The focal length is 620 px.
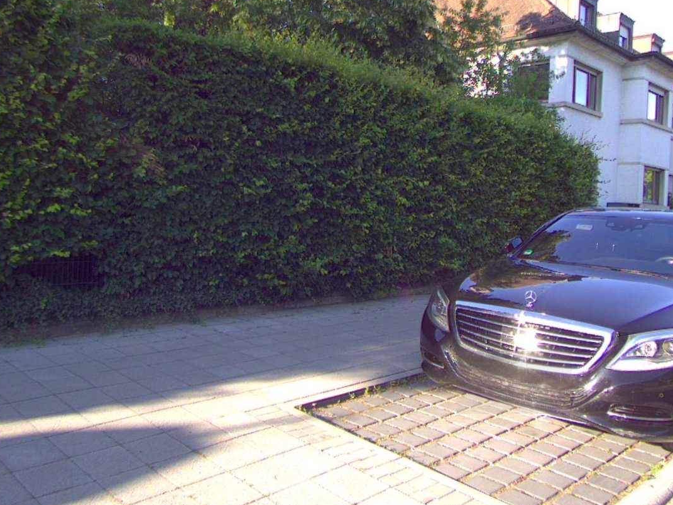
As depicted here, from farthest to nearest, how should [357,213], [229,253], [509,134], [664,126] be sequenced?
1. [664,126]
2. [509,134]
3. [357,213]
4. [229,253]

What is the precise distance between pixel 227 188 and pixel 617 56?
21.0 m

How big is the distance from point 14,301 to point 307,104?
370cm

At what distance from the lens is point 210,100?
20.1 ft

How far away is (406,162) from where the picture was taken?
8.50m

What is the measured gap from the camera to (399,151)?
27.8 feet

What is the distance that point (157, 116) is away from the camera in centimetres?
600

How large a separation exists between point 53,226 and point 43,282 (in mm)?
593

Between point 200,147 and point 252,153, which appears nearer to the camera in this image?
point 200,147

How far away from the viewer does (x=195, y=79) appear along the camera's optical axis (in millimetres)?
6322

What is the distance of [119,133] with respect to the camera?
5.62m

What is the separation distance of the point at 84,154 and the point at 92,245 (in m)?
0.83

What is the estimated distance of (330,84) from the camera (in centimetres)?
736

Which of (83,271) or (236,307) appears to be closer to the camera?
(83,271)

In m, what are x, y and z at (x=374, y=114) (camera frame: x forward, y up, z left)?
(7.92, 1.69, -0.46)

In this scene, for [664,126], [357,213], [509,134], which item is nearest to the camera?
[357,213]

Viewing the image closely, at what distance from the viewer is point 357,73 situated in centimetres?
764

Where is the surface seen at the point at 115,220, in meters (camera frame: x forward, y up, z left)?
(5.79, 0.29, 2.12)

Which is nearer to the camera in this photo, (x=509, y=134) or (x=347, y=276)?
(x=347, y=276)

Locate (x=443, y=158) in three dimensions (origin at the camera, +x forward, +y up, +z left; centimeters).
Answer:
(933, 133, -155)

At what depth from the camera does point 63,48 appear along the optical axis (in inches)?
201

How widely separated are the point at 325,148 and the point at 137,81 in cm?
251

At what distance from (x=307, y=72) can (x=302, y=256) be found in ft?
6.86
